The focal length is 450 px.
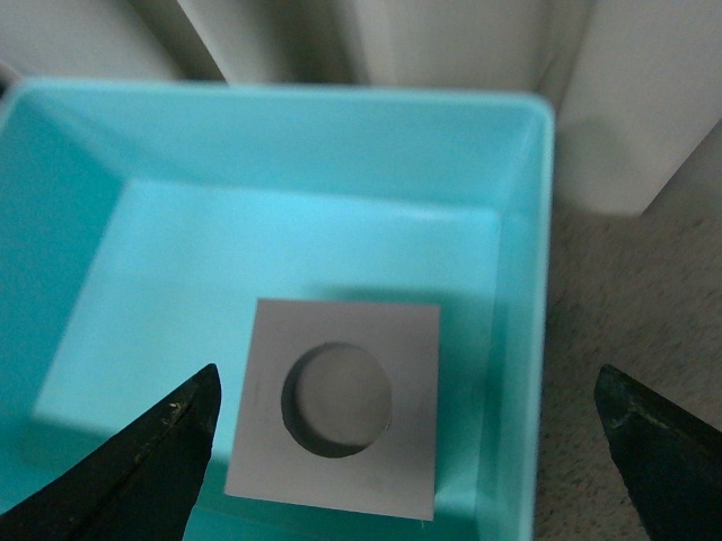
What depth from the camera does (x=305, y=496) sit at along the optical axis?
0.607 ft

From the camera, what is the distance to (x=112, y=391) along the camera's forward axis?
302 mm

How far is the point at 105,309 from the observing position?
0.325 metres

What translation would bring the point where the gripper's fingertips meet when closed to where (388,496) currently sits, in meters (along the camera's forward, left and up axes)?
(0.079, -0.003, -0.066)

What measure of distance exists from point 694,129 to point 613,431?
19.2 centimetres

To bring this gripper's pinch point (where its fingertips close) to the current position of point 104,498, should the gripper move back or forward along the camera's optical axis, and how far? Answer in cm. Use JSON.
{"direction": "back", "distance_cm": 3.9}

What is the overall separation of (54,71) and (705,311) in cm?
40.8

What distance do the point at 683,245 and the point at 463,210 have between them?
137 mm

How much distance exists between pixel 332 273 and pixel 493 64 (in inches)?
6.21

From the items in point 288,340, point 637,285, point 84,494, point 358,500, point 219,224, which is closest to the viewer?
point 84,494

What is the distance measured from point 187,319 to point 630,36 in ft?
0.971

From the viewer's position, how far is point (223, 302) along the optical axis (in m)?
0.311

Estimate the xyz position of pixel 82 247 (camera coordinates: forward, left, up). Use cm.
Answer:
(33.0, 20.7, 2.1)

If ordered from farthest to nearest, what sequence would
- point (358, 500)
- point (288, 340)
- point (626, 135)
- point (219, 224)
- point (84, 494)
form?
point (219, 224), point (626, 135), point (288, 340), point (358, 500), point (84, 494)

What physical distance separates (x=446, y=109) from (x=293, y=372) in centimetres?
14.8

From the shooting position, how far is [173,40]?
0.812ft

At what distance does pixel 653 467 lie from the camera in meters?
0.083

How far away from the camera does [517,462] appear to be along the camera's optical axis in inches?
6.58

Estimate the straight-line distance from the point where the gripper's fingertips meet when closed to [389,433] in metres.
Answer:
0.098

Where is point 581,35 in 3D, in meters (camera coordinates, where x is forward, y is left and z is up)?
(0.221, -0.109, 0.120)

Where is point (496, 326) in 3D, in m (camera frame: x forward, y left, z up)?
(0.259, -0.078, -0.029)

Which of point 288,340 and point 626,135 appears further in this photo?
point 626,135

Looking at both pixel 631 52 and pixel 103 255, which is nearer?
pixel 631 52

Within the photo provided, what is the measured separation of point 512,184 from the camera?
10.31 inches

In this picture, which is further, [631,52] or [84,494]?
[631,52]

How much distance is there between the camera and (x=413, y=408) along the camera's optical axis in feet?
0.625

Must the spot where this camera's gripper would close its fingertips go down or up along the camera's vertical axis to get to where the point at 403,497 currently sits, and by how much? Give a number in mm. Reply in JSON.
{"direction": "down", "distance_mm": 66}
